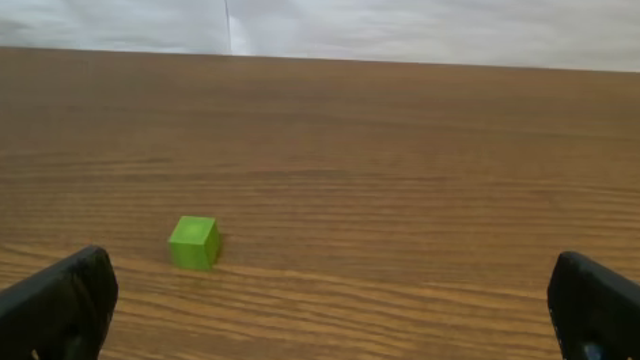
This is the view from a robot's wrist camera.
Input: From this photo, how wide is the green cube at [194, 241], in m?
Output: 0.036 meters
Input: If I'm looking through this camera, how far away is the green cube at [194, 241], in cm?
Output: 30.4 centimeters
